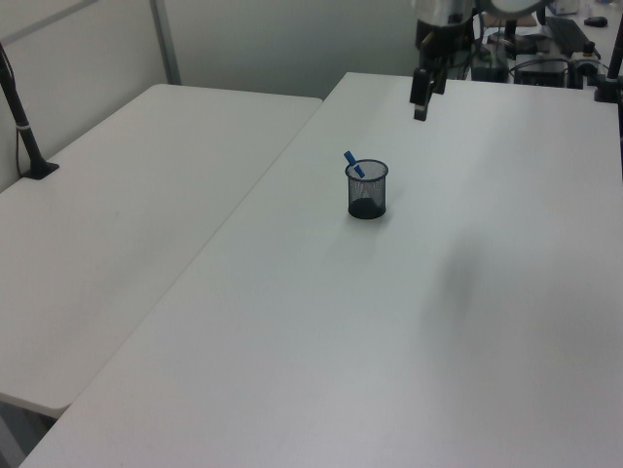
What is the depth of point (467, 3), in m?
0.89
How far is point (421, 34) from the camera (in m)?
0.94
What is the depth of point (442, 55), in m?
0.94
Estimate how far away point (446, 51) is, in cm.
93.8
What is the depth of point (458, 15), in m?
0.89
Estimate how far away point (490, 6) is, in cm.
78.8
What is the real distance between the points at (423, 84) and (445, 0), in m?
0.13
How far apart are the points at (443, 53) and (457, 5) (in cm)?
8.1
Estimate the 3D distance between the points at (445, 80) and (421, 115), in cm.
9.9
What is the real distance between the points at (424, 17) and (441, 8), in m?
0.03
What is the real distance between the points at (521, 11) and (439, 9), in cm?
14.1
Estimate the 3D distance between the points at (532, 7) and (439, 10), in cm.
15.1
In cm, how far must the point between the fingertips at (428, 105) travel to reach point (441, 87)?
4.6
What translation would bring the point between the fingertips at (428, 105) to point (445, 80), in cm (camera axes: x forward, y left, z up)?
0.1, -3.0, 4.5
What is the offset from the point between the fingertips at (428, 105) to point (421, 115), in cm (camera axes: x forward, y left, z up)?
-4.7, 2.1, -2.7
